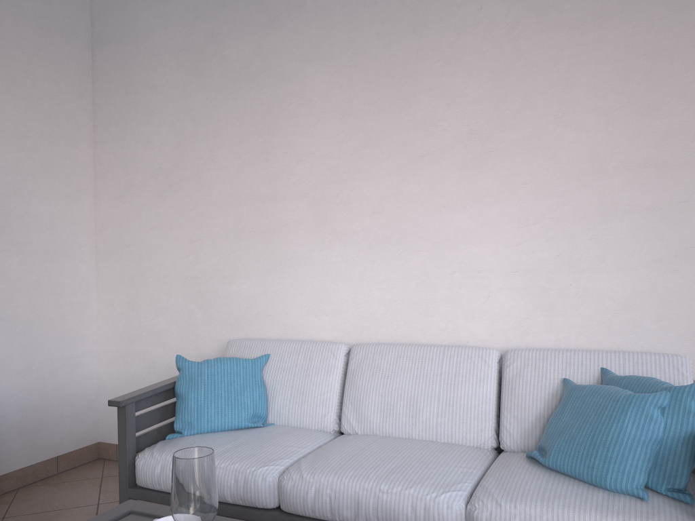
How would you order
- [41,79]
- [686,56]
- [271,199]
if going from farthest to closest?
[41,79]
[271,199]
[686,56]

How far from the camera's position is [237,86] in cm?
316

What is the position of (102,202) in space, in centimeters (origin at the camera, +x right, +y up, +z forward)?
(-145, 34, 357)

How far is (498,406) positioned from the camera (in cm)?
238

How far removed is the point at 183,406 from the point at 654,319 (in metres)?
1.94

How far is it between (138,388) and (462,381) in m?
1.98

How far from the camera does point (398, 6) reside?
2.77 metres

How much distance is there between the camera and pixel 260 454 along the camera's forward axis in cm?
227

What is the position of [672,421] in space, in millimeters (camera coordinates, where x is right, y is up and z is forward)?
(980, -485, 1813)

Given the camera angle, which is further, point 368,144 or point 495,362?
point 368,144

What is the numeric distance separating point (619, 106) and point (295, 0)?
1628 millimetres

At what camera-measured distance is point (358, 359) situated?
263cm

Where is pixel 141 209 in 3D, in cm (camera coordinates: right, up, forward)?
(-118, 29, 344)

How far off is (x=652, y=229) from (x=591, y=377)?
0.63m

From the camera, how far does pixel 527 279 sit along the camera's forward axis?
8.30ft

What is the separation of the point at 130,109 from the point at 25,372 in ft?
5.11

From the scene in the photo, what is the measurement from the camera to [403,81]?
9.07 feet

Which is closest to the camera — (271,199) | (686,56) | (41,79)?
(686,56)

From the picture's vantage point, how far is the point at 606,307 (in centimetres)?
240

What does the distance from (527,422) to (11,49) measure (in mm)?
3096

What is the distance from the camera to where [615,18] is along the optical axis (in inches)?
93.8

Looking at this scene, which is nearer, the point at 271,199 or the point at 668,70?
the point at 668,70

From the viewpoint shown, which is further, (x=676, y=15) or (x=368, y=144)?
(x=368, y=144)
